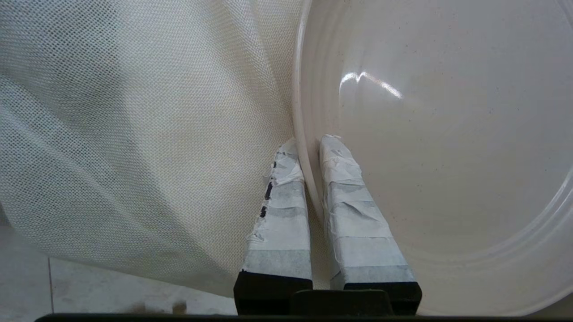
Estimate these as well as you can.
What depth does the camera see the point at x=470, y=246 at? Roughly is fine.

Around 18cm

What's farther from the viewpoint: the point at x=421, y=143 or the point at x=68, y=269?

The point at x=68, y=269

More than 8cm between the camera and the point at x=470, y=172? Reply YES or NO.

YES

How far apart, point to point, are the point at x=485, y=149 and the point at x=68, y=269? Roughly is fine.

Around 63cm

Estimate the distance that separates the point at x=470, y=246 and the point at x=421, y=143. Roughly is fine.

Around 7cm

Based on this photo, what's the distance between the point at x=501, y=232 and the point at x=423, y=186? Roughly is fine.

Around 6cm

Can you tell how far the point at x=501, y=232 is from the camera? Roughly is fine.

Around 18cm

